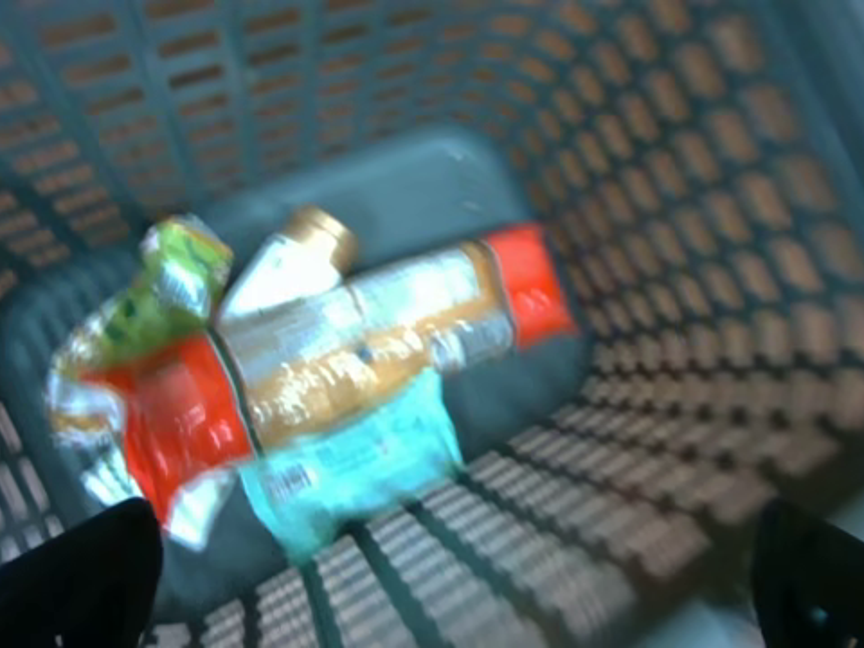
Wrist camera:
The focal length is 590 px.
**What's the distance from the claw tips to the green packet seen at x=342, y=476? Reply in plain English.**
27.9 centimeters from the fingertips.

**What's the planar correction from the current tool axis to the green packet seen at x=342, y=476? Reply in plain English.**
It's 6.4 centimeters left and 16.9 centimeters down in the gripper's frame.

